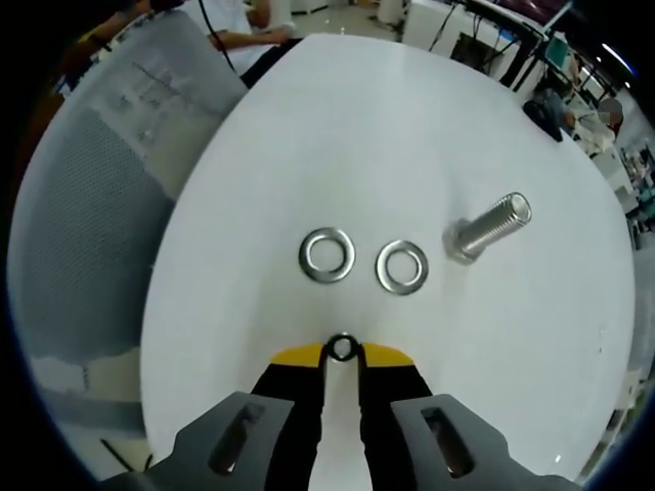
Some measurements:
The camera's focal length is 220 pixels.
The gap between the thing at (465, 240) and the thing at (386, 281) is 2 cm.
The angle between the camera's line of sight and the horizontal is 73 degrees.
